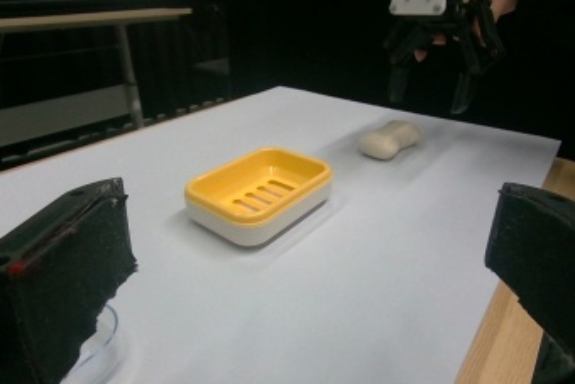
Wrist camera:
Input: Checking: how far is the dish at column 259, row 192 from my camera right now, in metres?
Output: 0.373 metres or so.
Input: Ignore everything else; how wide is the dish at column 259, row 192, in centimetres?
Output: Probably around 13.7 centimetres.
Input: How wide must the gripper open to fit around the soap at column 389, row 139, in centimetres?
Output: I'd put it at 4.2 centimetres.
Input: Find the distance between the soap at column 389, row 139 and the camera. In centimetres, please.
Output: Its depth is about 44.8 centimetres.
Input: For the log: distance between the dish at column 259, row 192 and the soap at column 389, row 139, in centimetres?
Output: That's roughly 18.4 centimetres.
